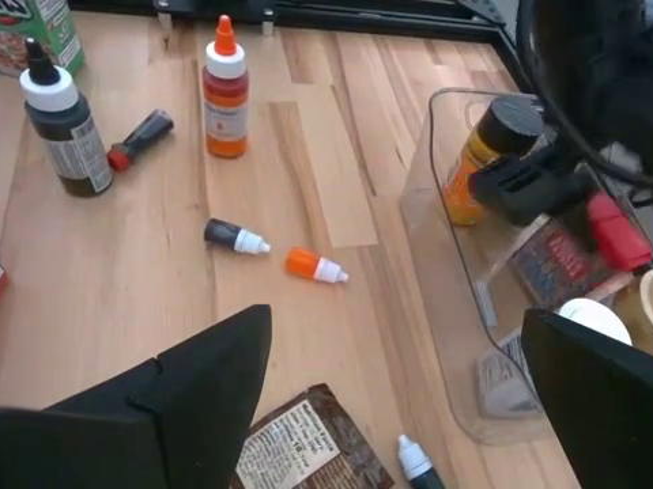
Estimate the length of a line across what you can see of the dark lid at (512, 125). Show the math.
Real span ≈ 4.1 cm
Opposite edges: (488, 109), (535, 141)
Span in pixels = sqrt((535 - 488)^2 + (141 - 109)^2) = 57 px
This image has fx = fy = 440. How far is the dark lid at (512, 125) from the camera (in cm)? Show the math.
Depth = focal length * real span / span in pixels = 440 * 4.1 / 57 = 31.6 cm
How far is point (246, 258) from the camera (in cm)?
34.0
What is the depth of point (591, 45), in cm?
22.4
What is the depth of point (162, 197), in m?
0.351
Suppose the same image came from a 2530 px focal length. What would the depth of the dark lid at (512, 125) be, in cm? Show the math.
Depth = focal length * real span / span in pixels = 2530 * 4.1 / 57 = 182.0 cm
